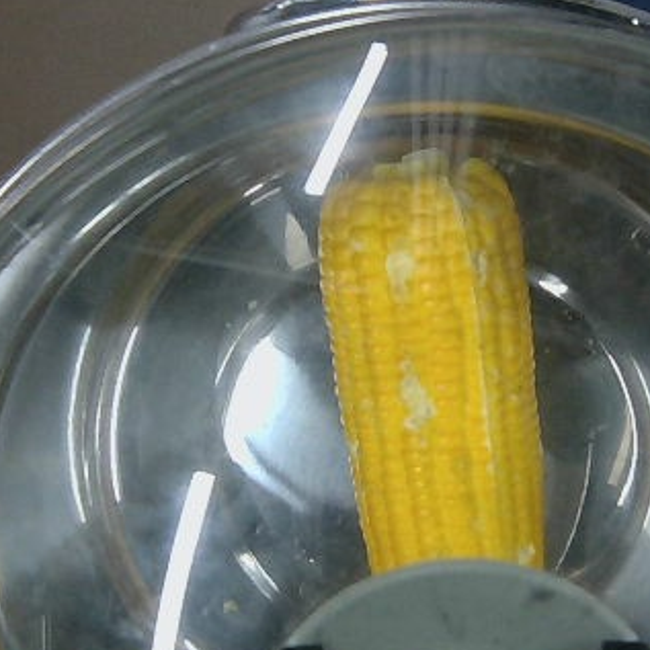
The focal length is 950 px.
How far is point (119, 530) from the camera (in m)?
0.277
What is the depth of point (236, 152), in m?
0.197
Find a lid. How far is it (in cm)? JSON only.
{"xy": [97, 501], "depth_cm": 27.3}
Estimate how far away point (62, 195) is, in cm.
18.6
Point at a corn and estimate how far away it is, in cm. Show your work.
Pixel: (421, 251)
Edge pixels: (335, 372), (531, 353)
Size in pixels = √((531 − 335)² + (372 − 353)²) = 197 px
Real size ≈ 4.9 cm
Distance from the camera = focal length × real size / size in pixels = 950 × 4.9 / 197 = 23.6 cm
